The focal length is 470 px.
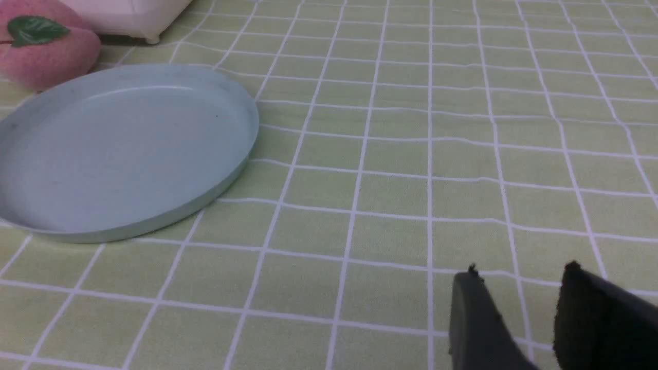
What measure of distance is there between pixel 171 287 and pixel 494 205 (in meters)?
0.196

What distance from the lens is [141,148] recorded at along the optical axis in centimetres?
33.4

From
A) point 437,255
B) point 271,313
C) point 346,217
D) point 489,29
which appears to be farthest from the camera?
point 489,29

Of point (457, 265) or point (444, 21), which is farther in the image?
point (444, 21)

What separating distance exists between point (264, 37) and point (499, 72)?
0.227 meters

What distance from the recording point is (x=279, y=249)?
10.65 inches

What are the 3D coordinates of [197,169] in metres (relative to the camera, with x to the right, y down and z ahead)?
(-0.096, -0.016, 0.318)

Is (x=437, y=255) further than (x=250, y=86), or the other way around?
(x=250, y=86)

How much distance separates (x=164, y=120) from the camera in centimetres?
35.9

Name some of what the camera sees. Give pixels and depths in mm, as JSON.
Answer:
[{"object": "plate", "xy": [123, 153], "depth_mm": 331}]

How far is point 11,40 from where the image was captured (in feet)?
1.171

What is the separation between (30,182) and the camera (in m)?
0.311

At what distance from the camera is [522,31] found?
46.0 cm

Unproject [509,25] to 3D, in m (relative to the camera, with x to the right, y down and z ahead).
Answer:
(0.171, -0.169, 0.470)

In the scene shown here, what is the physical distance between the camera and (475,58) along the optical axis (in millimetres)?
425

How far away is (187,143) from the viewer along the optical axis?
1.112 ft

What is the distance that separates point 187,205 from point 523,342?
198 mm

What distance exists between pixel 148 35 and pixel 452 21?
29.7cm
